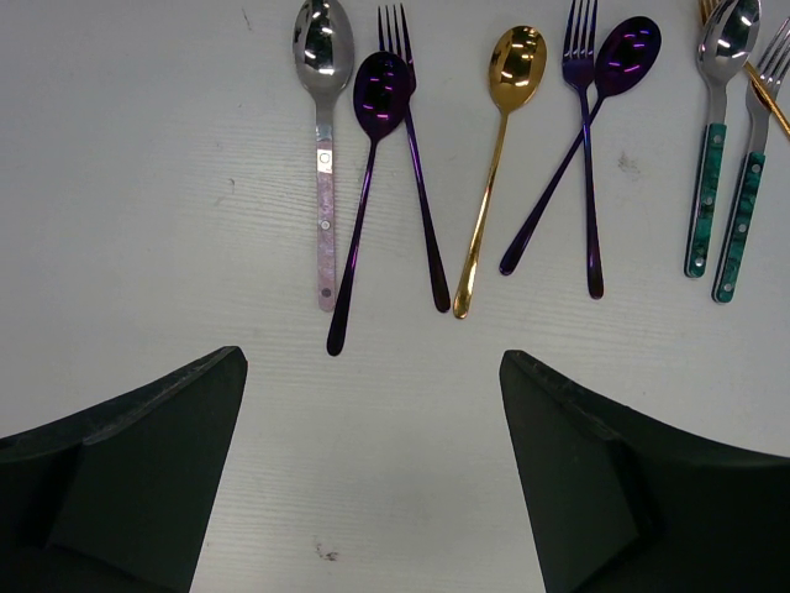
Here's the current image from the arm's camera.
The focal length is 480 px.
Which half of the frame is the worse place to drop a tool that must not touch the gold spoon at (516, 67), left or right?
right
To move the view from the purple spoon at (632, 46) over to the crossed purple fork at (435, 260), should the camera pan right or left?
left
If x runs from the photo's left edge rightward, is the purple spoon at (632, 46)'s x minus the crossed purple fork at (435, 260)'s x negative?
no
For someone looking through this camera's viewfinder, is the gold spoon at (516, 67) on their left or right?
right
